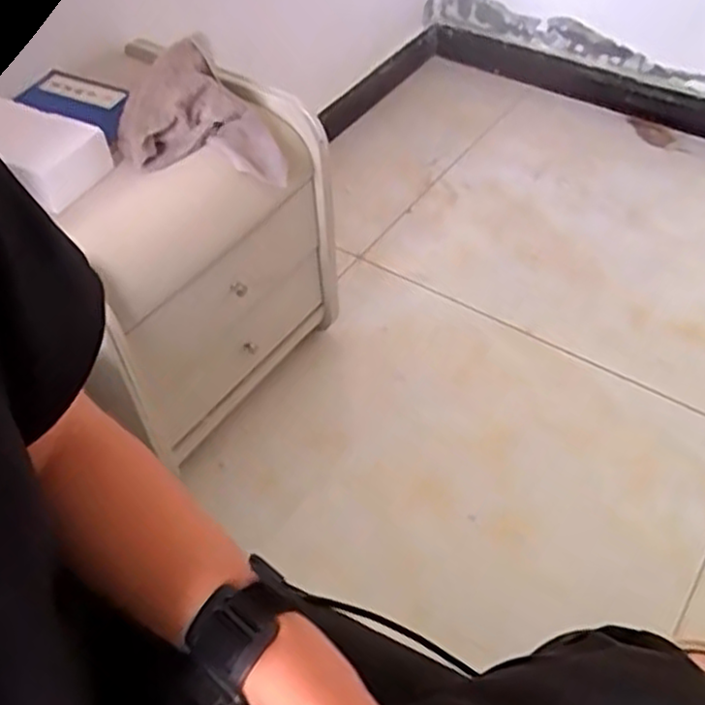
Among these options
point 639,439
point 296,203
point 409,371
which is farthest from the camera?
point 409,371

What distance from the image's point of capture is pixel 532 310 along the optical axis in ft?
4.69

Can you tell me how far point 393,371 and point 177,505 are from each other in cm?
99.0

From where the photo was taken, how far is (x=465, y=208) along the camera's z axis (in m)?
1.60

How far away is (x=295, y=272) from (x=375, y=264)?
348 mm

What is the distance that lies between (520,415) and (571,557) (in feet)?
0.89

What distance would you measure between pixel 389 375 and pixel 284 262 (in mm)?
331

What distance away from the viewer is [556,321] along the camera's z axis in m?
1.41

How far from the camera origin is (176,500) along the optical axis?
35.6cm

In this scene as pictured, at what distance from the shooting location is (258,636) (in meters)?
0.32

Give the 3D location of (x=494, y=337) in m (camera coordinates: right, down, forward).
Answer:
(0.271, -0.029, 1.366)

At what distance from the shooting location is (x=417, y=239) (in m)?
1.49

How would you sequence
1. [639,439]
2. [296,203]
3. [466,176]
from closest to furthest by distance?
[296,203] → [639,439] → [466,176]

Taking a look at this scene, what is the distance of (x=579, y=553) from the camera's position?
1072mm

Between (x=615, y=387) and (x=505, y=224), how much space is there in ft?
1.60

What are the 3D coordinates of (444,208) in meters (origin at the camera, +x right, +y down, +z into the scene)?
(0.198, -0.307, 1.526)

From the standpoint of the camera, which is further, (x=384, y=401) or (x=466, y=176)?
(x=466, y=176)

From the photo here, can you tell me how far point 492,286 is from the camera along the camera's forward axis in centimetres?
147.0

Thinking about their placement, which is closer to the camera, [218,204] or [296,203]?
[218,204]

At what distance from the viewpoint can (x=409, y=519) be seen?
42.50 inches

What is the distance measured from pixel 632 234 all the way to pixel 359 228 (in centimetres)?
57.9

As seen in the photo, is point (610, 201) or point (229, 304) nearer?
point (229, 304)

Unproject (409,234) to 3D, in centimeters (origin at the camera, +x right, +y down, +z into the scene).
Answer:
(11.8, -24.5, 148.6)
